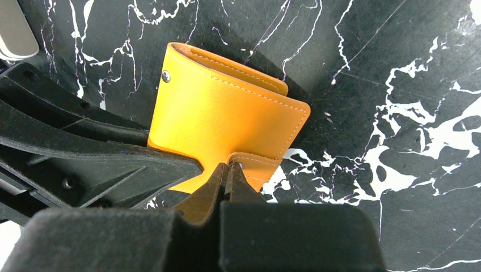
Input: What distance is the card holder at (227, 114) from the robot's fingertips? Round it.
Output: 3 cm.
